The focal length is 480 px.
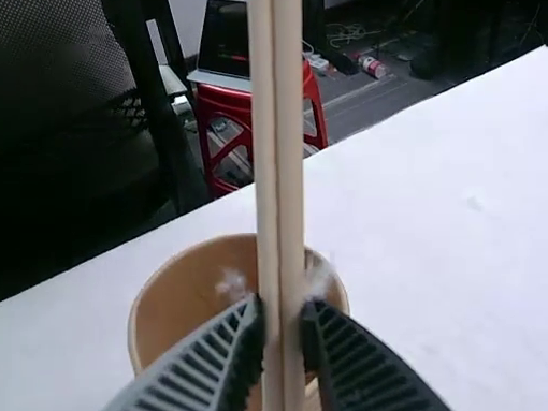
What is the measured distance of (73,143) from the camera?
2.318 ft

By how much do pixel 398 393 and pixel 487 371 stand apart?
27.8 cm

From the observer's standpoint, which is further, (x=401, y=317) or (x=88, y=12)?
(x=88, y=12)

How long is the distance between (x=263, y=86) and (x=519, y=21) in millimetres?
2134

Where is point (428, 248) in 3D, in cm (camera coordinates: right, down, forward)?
(13.4, 3.7, 41.5)

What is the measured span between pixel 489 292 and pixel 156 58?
1.823 ft

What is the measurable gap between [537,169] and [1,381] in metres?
0.506

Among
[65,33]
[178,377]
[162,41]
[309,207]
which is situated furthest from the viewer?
[162,41]

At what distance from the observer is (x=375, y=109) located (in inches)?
74.79

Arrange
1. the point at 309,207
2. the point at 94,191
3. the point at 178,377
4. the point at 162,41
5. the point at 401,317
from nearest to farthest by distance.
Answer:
1. the point at 178,377
2. the point at 401,317
3. the point at 309,207
4. the point at 94,191
5. the point at 162,41

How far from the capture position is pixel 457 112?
56.0cm

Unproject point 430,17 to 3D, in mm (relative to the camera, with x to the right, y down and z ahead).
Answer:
(730, -877, 2262)

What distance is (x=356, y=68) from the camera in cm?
216.1

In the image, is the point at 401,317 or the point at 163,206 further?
the point at 163,206

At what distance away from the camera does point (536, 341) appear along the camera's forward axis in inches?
13.29

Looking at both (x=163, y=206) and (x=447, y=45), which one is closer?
(x=163, y=206)

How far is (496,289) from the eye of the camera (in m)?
0.374

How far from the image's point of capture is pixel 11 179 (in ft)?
2.246

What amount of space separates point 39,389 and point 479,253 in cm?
36.3

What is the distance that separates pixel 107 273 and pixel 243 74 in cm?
91.1

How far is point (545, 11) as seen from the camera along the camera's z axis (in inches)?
67.34

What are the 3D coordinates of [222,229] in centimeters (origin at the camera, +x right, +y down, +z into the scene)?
(-4.9, 2.3, 46.9)

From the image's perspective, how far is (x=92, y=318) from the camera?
1.349ft
